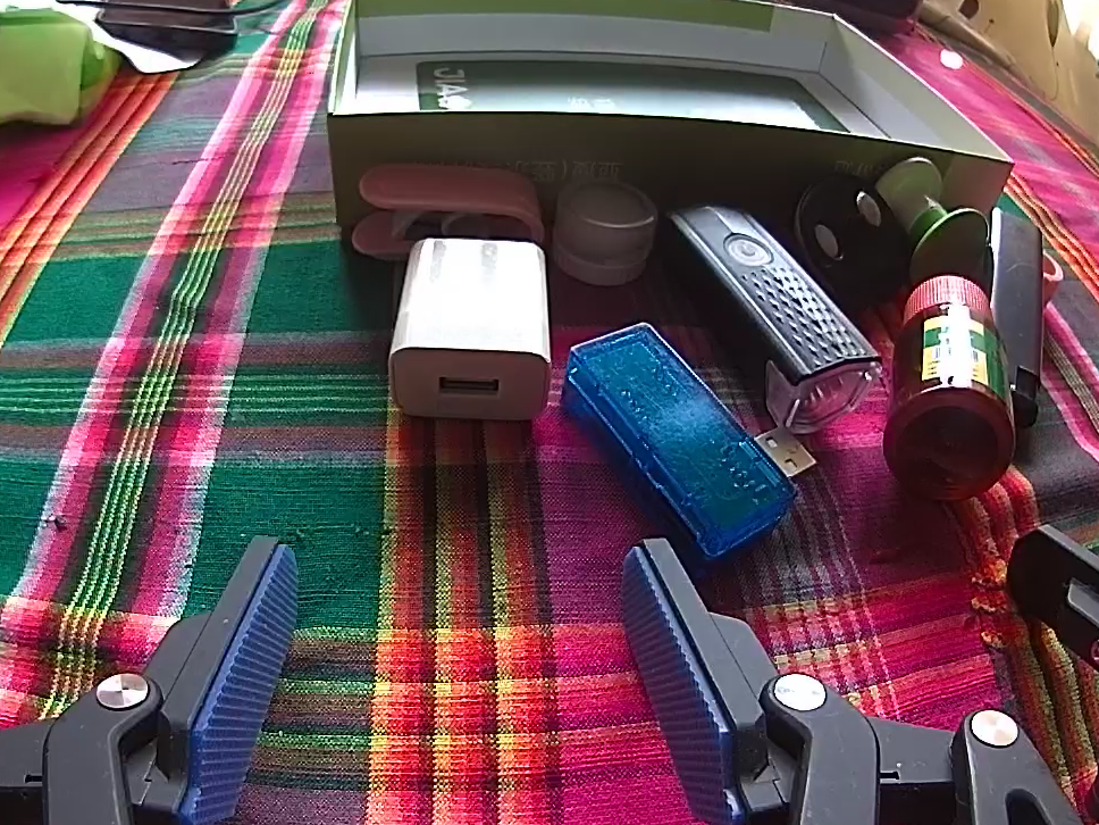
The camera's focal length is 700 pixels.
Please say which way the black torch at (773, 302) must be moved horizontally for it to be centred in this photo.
left

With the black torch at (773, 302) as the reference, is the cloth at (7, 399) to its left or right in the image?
left

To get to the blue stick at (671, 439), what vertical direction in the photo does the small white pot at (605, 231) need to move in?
down

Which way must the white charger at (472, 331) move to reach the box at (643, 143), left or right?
right

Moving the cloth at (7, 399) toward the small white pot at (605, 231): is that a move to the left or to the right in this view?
right

